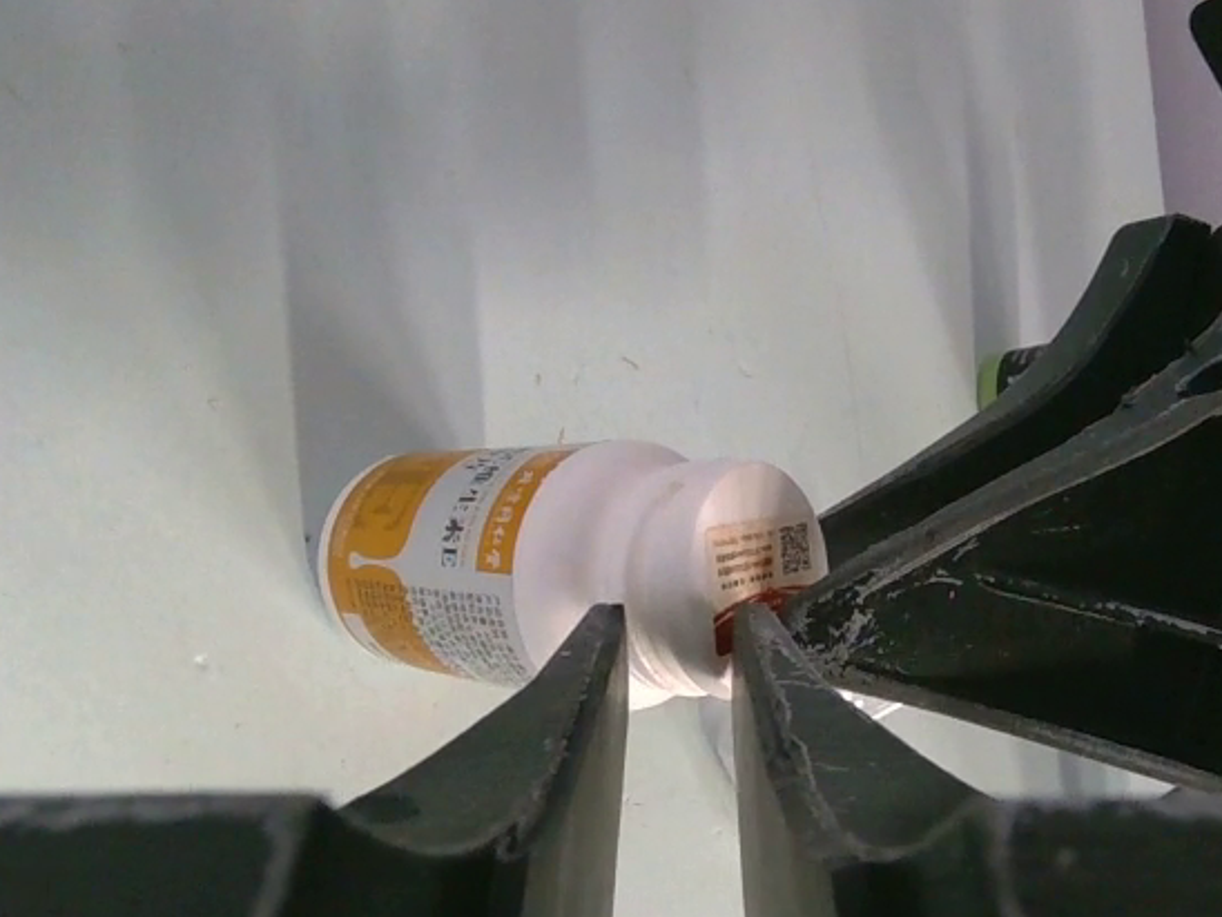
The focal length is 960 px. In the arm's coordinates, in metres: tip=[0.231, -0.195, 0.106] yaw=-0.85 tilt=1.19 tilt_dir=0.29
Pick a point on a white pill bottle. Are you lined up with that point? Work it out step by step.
White pill bottle: pixel (480, 541)
Where the gripper would land if it went straight down: (676, 630)
Offset right in the picture ≈ -0.010 m
Offset up in the picture ≈ 0.016 m
Picture right, in the arm's axes = (cos(yaw), sin(yaw)) = (cos(-0.85), sin(-0.85)) = (0.660, -0.751)
Picture up, in the arm's axes = (-sin(yaw), cos(yaw)) = (0.751, 0.660)
Move = offset right · picture right + offset up · picture up = -0.010 · (0.660, -0.751) + 0.016 · (0.751, 0.660) = (0.005, 0.018) m
New position = tip + move = (0.231, -0.195) + (0.005, 0.018) = (0.236, -0.177) m
Distance to move = √(0.005² + 0.018²) = 0.019 m
Lined up (within 0.02 m)? 0.019 < 0.02, so yes
